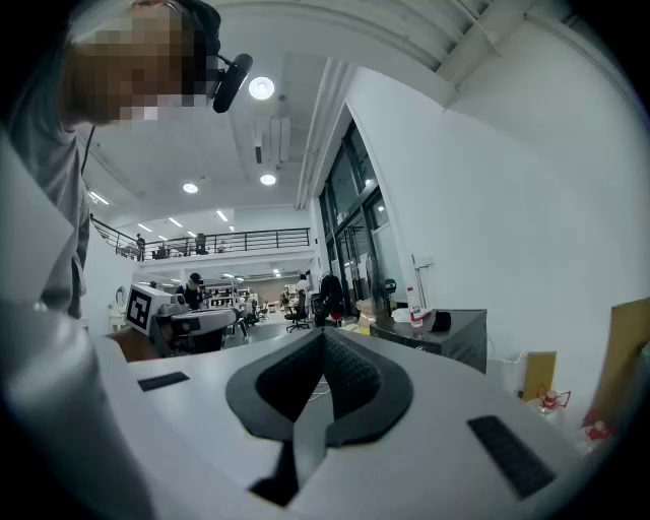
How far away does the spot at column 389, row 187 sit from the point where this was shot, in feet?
5.5 feet or so.
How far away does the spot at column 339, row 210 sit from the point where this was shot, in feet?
13.9 feet or so.
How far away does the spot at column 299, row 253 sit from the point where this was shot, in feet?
19.7 feet or so.
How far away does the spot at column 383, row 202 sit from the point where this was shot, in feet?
7.8 feet or so.
